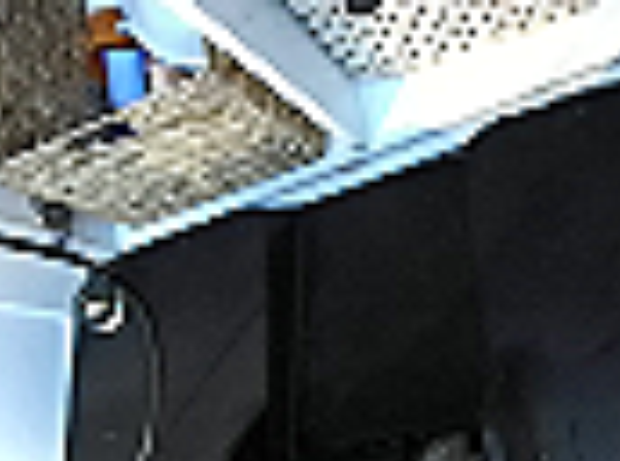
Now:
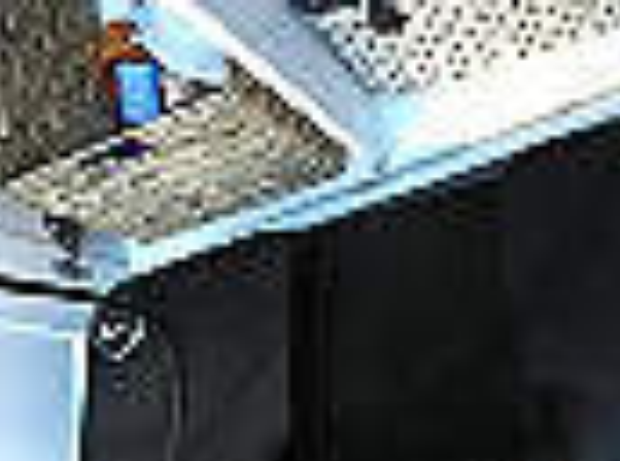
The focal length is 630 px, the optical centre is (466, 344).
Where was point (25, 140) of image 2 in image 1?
[12, 125]
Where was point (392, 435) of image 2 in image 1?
[365, 402]
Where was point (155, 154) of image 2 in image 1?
[137, 139]
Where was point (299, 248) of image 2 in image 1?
[276, 226]
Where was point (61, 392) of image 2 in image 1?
[49, 372]
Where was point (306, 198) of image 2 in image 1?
[285, 182]
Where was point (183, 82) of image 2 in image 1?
[168, 68]
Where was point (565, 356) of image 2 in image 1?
[527, 320]
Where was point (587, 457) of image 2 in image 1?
[546, 415]
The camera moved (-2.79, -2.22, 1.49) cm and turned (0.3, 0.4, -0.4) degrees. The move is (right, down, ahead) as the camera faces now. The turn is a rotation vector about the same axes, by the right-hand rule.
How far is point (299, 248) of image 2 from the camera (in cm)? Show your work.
Same point in image 1: (276, 226)
Lens distortion: small
Without the rotation = (276, 226) rotated by (-0.3, -0.4, 0.4) degrees = (272, 228)
Disparity in x = 272 - 299 = -27 px
Pixels from centre = 272 - 466 = -194 px
Depth = (focal length · move right - pixels from centre · move ahead) / disparity = (630 · (-2.79) - (-194) · 1.49) / (-27) = (-1757.7 - (-289.06)) / (-27) = -1468.64 / (-27) = 54.4 cm
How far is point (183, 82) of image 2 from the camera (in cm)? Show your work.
Same point in image 1: (168, 68)
Lens distortion: small
Without the rotation = (168, 68) rotated by (-0.3, -0.4, 0.4) degrees = (165, 69)
Disparity in x = 165 - 183 = -18 px
Pixels from centre = 165 - 466 = -301 px
Depth = (focal length · move right - pixels from centre · move ahead) / disparity = (630 · (-2.79) - (-301) · 1.49) / (-18) = (-1757.7 - (-448.49)) / (-18) = -1309.21 / (-18) = 72.7 cm
